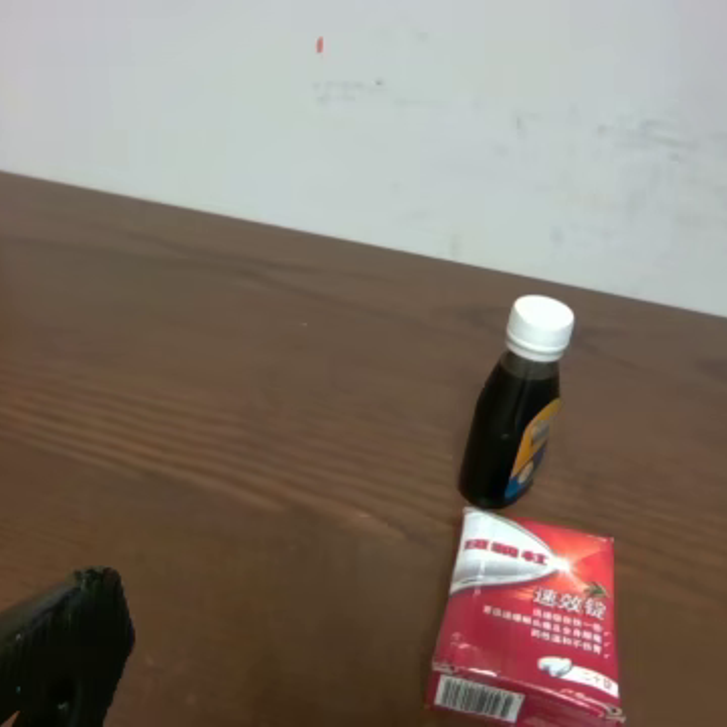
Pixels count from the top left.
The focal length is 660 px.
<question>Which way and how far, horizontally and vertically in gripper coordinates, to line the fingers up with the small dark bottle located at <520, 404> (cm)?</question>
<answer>4.6 to the right, then 8.6 down</answer>
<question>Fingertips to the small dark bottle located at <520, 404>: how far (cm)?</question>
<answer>23.0</answer>
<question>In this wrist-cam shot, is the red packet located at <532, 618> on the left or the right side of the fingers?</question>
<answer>right</answer>
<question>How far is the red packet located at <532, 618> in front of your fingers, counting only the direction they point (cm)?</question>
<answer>11.3</answer>
